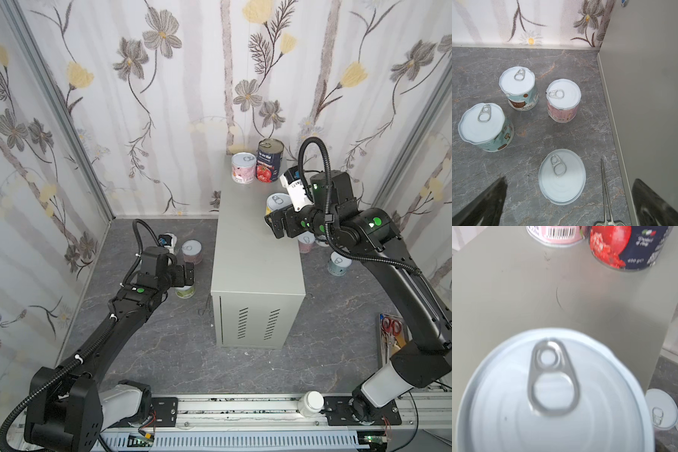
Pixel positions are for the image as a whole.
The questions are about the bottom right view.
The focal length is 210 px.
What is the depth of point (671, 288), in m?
0.198
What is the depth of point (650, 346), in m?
0.167
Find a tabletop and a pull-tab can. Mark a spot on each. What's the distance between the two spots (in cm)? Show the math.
Tabletop: pixel (459, 298), depth ≈ 18.7 cm
Pull-tab can: pixel (555, 427), depth ≈ 8.0 cm
Offset in the image plane ≈ 9.9 cm
Depth offset = 18.7 - 8.0 = 10.7 cm
Straight-line distance = sqrt(offset in the image plane^2 + depth offset^2) = sqrt(9.9^2 + 10.7^2) = 14.6 cm
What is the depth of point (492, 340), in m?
0.167
